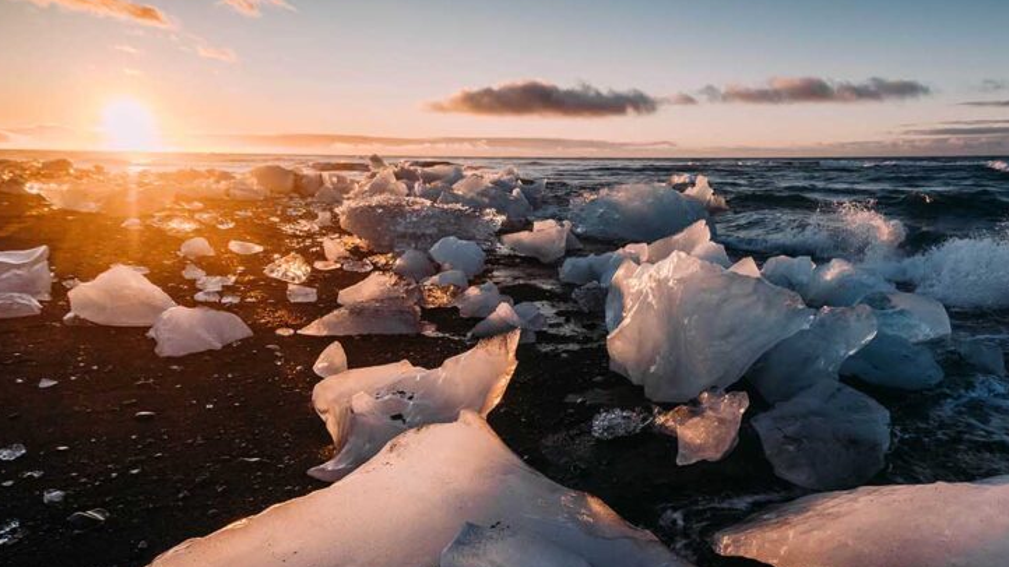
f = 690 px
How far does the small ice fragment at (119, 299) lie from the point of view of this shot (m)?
2.66
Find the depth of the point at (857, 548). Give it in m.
1.30
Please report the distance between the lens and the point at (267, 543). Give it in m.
1.22
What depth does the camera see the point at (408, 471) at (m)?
1.36
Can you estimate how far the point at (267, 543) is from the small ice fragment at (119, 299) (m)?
2.00
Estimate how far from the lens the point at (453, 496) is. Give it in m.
1.32
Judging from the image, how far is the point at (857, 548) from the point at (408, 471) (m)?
0.88
